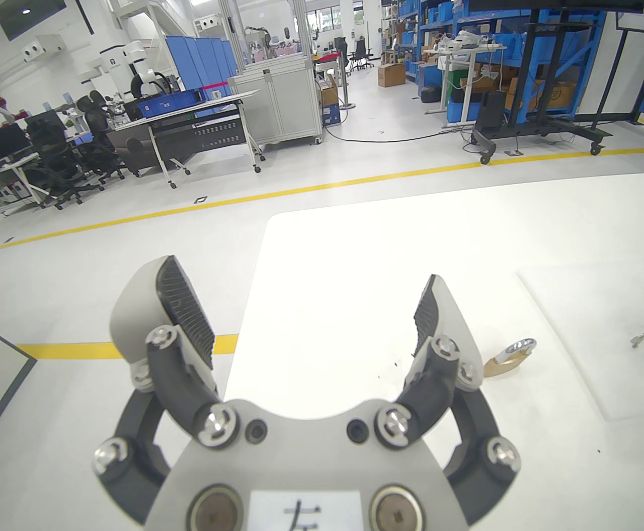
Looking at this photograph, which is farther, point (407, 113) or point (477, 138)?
point (407, 113)

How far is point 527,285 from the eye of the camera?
319 mm

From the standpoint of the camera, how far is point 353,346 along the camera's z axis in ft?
1.00

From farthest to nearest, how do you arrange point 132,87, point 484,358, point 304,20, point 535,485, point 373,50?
1. point 373,50
2. point 132,87
3. point 304,20
4. point 484,358
5. point 535,485

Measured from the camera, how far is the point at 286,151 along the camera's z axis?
3.21 meters

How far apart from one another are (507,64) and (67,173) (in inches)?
238.25

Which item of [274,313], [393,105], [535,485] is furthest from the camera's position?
[393,105]

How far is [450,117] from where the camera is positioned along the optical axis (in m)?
2.83

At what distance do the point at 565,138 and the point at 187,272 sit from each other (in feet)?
12.09

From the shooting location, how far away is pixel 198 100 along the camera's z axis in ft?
8.47

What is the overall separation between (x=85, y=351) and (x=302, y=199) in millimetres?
1885

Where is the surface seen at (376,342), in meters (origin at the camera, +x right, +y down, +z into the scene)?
(0.080, 0.095, 0.303)

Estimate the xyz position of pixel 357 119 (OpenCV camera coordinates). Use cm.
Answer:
(69.6, -230.1, 369.7)

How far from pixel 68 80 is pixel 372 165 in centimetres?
669.5

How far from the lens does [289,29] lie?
2.63 meters

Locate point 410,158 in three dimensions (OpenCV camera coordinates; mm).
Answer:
(984, -1103, 2410)

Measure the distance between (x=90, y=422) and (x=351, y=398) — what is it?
1.49m

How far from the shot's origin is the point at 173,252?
6.499ft

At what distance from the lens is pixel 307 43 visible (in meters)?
2.51

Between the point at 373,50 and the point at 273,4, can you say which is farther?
the point at 373,50

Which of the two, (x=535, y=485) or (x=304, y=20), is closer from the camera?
(x=535, y=485)

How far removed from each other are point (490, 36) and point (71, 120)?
5.95m

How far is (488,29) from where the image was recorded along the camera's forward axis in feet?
10.33
